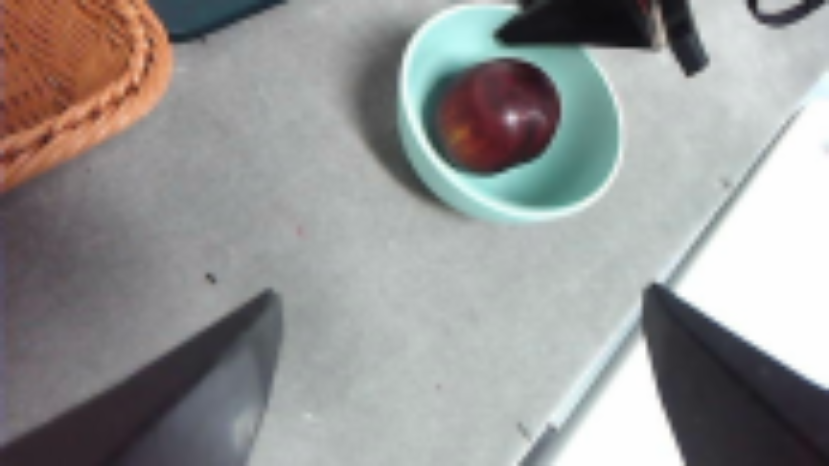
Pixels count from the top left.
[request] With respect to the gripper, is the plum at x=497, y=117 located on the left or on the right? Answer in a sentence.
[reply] That's right.
